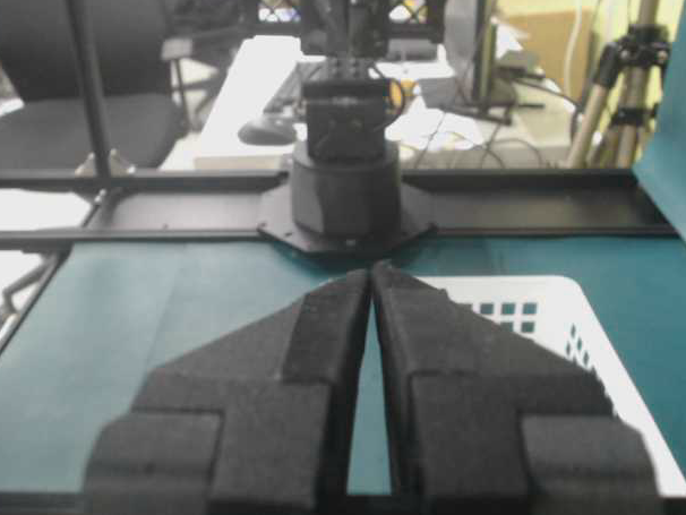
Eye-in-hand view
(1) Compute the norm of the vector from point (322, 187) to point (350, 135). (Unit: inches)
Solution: 2.4 in.
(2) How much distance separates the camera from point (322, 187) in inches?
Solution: 29.0 in.
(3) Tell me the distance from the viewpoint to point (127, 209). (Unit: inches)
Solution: 33.5 in.
